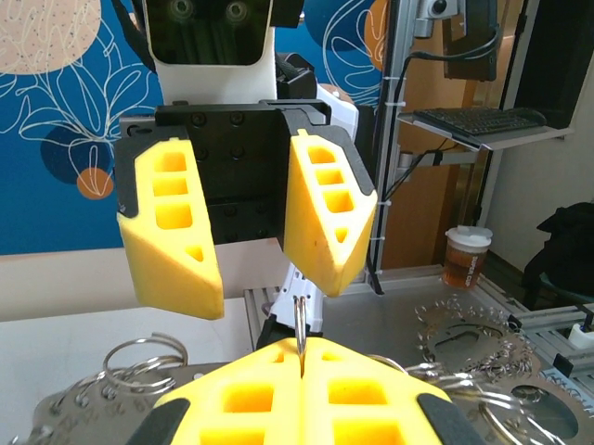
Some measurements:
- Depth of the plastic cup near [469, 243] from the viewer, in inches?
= 31.0
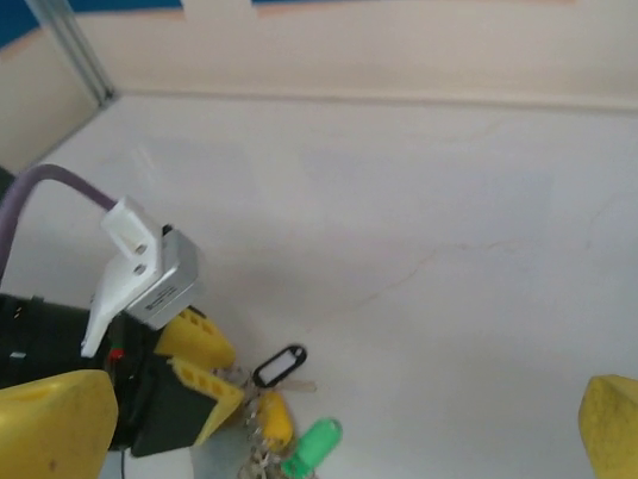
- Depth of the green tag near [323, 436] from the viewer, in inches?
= 13.0
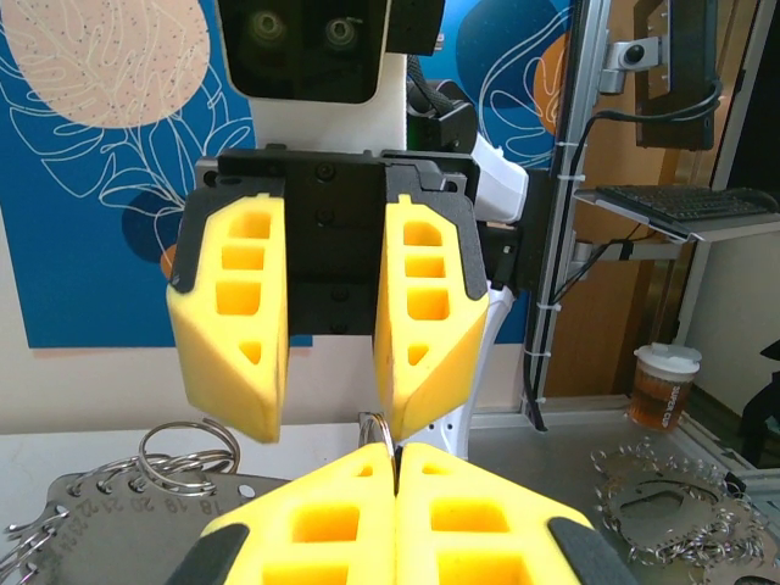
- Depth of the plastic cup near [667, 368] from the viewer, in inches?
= 29.8
